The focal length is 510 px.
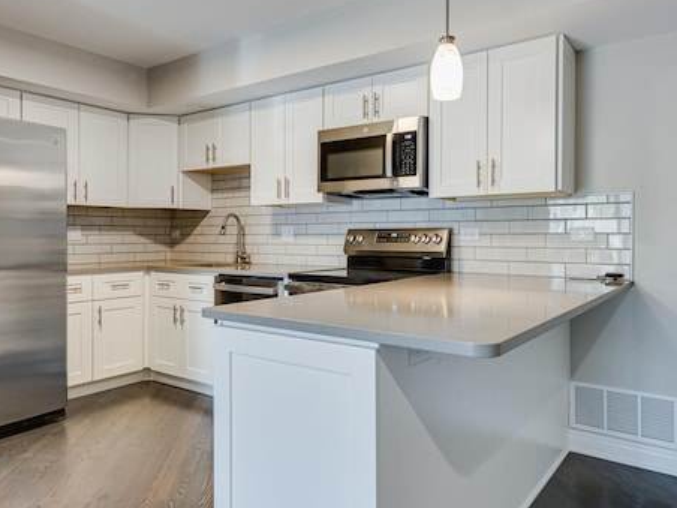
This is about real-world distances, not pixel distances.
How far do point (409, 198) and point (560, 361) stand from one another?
1318 millimetres

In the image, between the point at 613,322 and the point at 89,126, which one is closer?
the point at 613,322

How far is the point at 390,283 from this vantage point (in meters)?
2.37

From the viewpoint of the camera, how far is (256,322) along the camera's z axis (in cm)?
149

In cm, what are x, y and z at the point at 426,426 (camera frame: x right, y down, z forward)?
(25, 48, 144)

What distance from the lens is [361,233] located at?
3.41m

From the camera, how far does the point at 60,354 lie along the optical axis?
325 cm

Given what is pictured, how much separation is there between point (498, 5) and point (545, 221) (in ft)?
3.75

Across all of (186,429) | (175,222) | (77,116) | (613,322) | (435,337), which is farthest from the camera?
(175,222)

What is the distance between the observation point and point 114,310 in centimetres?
378

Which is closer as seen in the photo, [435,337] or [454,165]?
[435,337]

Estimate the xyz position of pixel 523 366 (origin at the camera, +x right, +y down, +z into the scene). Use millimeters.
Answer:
(755, 456, 2063)

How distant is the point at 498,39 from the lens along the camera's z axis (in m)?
2.43

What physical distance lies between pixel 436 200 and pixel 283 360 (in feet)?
6.36

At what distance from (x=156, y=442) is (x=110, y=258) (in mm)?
1965

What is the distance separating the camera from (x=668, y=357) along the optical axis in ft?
7.92

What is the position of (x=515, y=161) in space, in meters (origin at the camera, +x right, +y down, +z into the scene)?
(0.89, -0.46, 2.48)

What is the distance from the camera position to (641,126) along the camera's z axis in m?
2.43

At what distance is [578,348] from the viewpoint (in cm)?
267

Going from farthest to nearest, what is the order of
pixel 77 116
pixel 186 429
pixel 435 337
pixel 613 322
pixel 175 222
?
pixel 175 222 → pixel 77 116 → pixel 186 429 → pixel 613 322 → pixel 435 337

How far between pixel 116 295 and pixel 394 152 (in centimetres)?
230

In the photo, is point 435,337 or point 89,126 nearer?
point 435,337

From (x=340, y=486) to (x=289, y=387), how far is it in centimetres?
29
